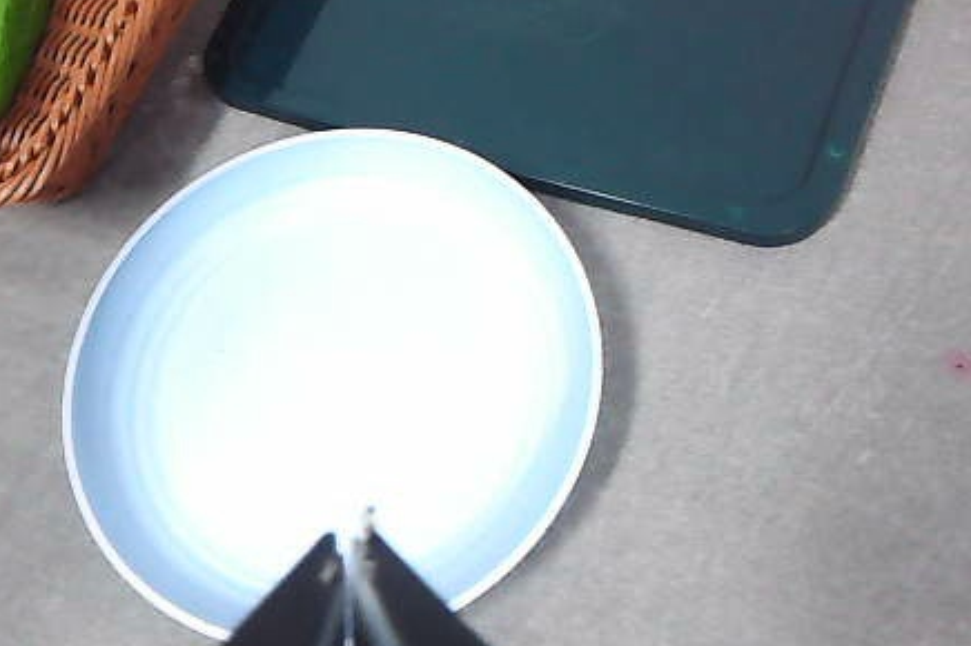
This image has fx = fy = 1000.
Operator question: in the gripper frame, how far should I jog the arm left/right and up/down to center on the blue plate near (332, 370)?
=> left: 0.3 inches and down: 2.7 inches
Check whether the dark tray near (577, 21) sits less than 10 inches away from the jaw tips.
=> nope
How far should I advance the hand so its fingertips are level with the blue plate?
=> 10.0 inches
